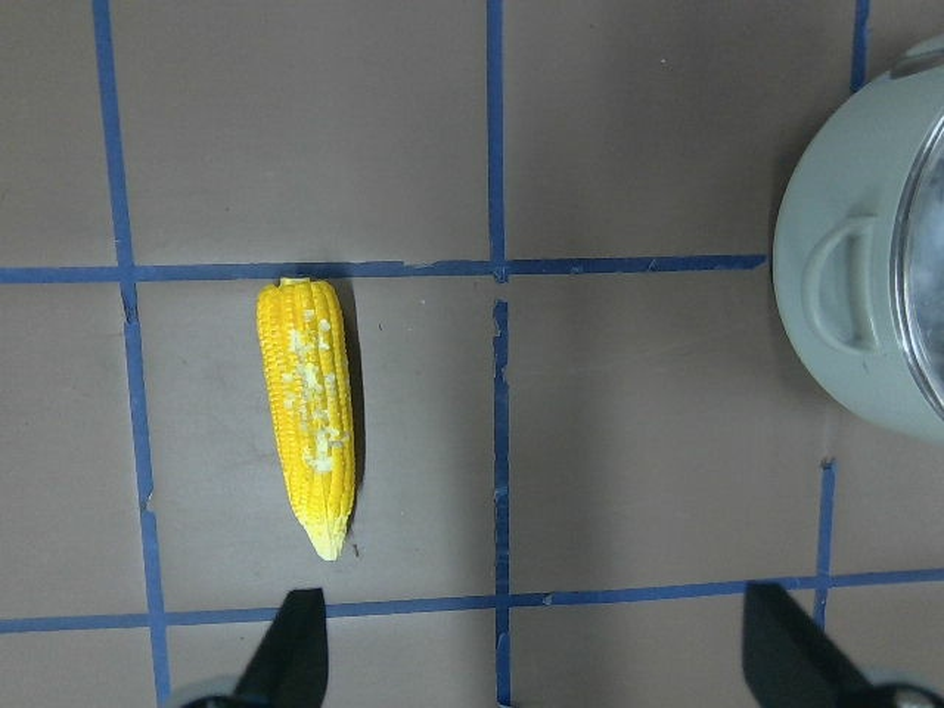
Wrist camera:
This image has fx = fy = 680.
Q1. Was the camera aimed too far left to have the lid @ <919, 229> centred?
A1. yes

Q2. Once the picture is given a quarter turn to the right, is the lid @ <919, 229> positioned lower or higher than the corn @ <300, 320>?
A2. lower

